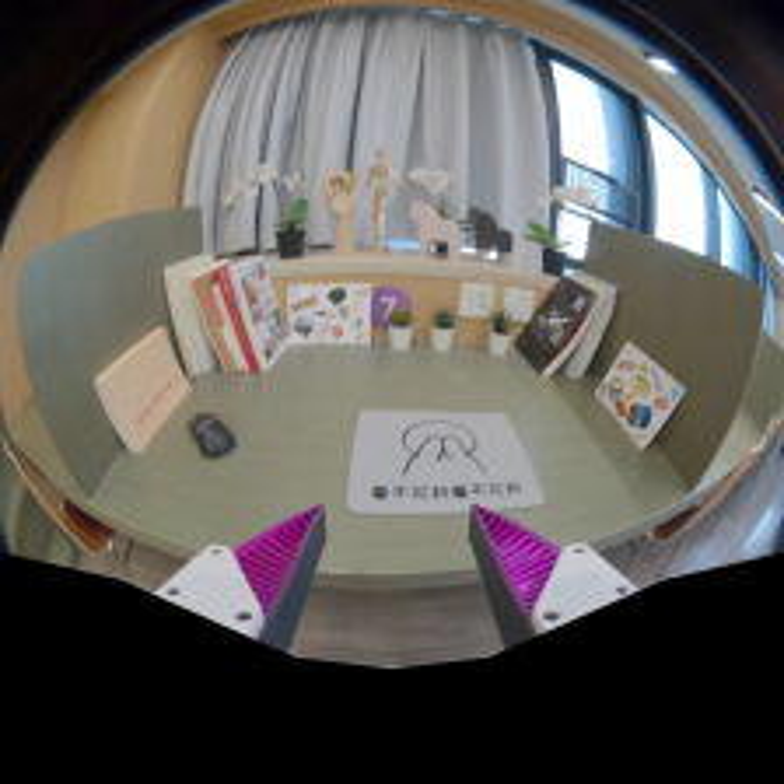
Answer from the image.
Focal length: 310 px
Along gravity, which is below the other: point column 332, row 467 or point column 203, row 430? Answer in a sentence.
Point column 332, row 467 is lower.
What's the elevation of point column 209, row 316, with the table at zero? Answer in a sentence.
It's 0.135 meters up.
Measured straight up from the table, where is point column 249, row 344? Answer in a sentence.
It's 0.066 meters up.
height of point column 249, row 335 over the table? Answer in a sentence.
It's 0.087 meters up.
